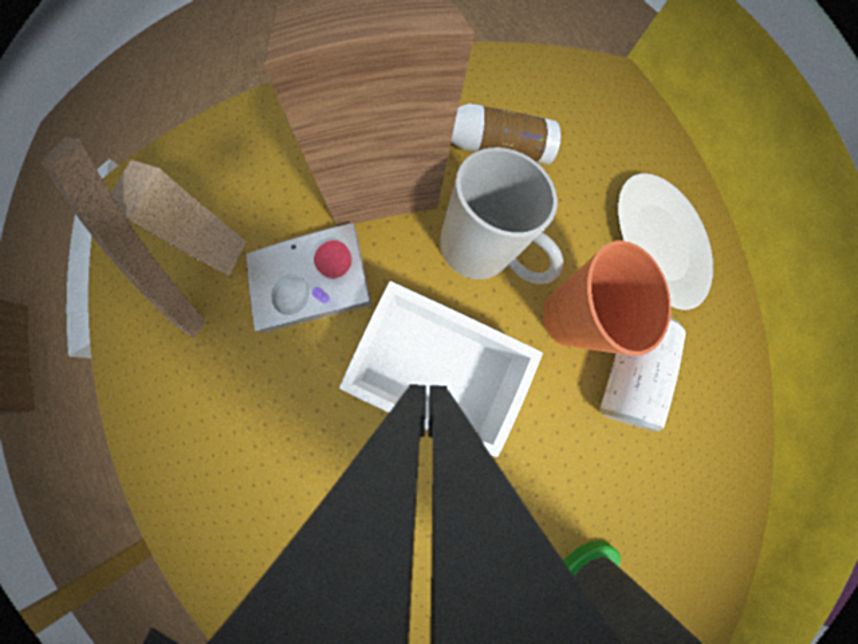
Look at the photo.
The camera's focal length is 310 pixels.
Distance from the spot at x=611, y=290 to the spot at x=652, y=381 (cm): 9.7 cm
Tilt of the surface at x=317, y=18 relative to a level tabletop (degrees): 0 degrees
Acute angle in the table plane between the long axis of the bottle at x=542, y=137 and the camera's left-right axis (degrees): 3 degrees
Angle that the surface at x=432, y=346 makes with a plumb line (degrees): 90 degrees
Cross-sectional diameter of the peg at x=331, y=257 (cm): 3.5 cm
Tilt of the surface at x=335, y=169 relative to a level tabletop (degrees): 90 degrees
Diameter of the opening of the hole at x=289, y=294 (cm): 4.0 cm
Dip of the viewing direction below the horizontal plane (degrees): 82 degrees
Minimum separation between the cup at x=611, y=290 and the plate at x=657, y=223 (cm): 7.2 cm
